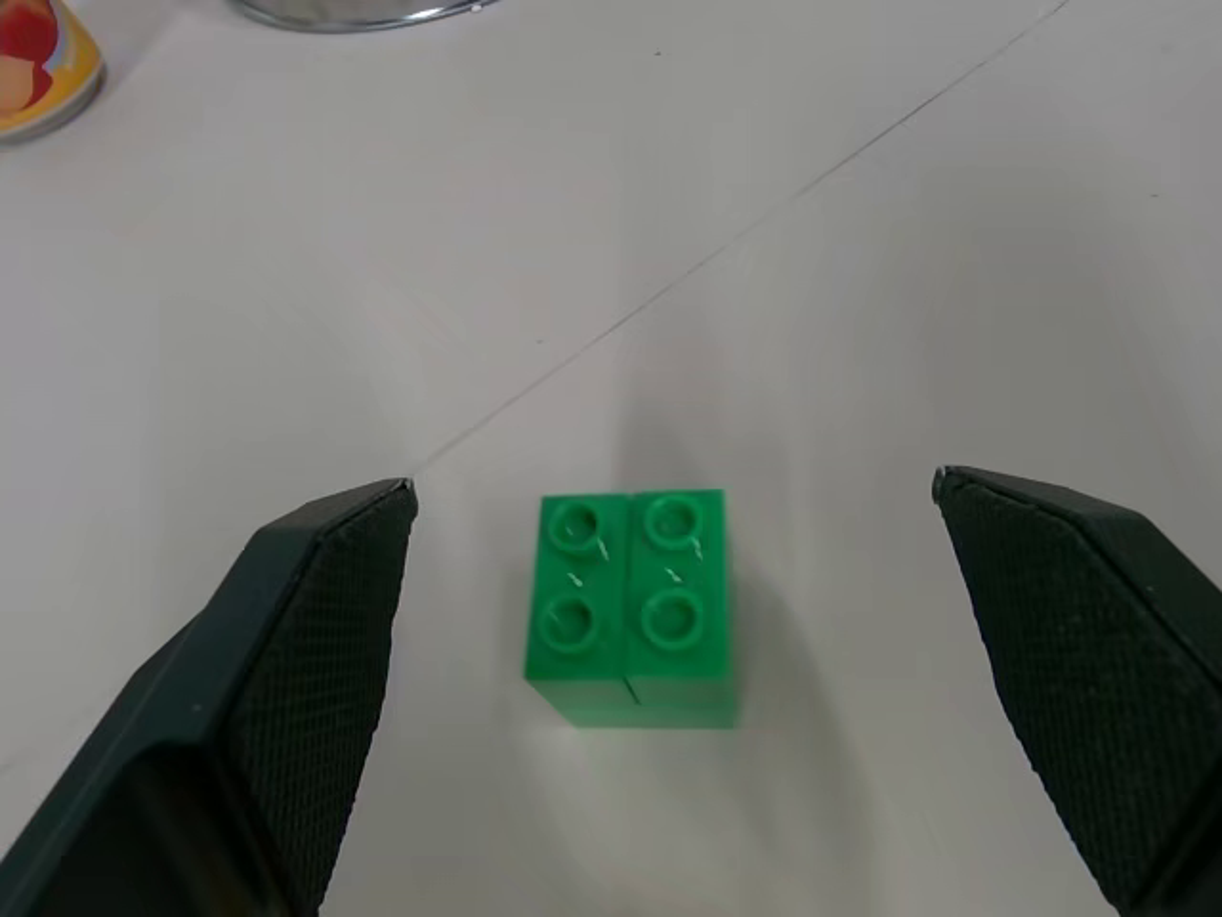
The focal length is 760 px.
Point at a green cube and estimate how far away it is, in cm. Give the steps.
Position in the image: (631, 644)
Edges: (533, 609), (730, 609)
Size in the image = 730 - 533 = 197 px
Real size ~ 3.1 cm
Distance = focal length * real size / size in the image = 760 * 3.1 / 197 = 12.0 cm
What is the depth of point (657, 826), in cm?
13.1
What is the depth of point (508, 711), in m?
0.14
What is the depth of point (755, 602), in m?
0.15
